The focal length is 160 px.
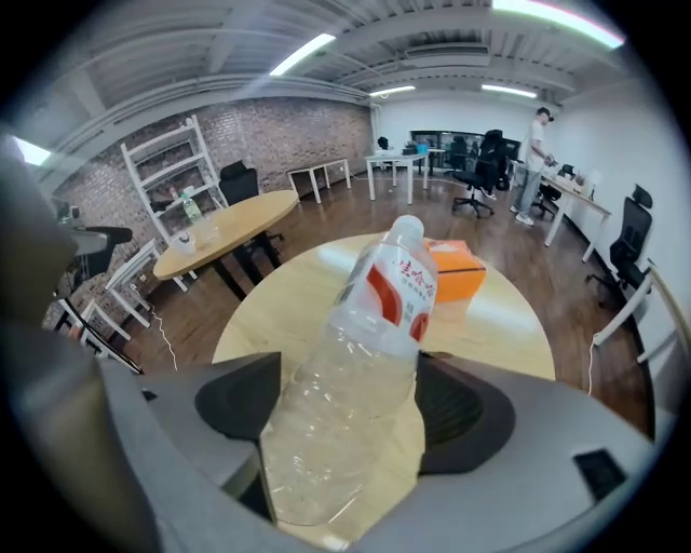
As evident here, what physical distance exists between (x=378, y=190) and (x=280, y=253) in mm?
2521

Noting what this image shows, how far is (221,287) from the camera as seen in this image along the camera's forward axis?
156.7cm

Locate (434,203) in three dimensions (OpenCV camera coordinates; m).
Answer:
(1.443, -1.136, 2.368)

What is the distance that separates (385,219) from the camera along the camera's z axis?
2.128m

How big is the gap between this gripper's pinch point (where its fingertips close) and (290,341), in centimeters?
17.0

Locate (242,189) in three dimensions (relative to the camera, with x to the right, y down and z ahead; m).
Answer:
(-1.283, -1.022, 1.671)

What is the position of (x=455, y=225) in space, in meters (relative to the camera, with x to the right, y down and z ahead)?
(1.367, -0.599, 1.790)

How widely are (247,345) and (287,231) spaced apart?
237.0 cm

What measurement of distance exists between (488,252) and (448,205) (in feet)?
4.165

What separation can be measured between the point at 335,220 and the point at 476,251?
1868 millimetres

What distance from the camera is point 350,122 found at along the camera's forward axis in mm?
3920

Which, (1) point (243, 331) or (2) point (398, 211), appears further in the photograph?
(2) point (398, 211)

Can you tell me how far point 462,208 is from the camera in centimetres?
212.1

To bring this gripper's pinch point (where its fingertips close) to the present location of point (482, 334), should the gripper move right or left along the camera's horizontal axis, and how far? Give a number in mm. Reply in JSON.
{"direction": "right", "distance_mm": 211}

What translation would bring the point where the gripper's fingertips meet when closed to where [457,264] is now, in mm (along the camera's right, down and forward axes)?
(167, -65, 103)

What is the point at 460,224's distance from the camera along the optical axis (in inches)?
70.65

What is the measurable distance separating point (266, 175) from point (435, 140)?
520.5 centimetres

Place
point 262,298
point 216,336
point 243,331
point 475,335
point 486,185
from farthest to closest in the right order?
point 486,185 → point 216,336 → point 262,298 → point 243,331 → point 475,335

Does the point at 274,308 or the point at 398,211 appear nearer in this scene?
the point at 274,308

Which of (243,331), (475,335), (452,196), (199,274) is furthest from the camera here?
(452,196)

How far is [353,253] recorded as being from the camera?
1.306ft

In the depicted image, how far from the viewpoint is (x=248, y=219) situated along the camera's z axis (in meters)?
0.709

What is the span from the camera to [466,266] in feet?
0.674

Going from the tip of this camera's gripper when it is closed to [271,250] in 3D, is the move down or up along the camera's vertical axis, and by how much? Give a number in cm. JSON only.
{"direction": "up", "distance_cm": 24.0}

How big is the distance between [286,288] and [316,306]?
0.304 feet

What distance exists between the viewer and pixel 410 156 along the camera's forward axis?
205.6cm

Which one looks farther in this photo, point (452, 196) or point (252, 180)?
point (452, 196)
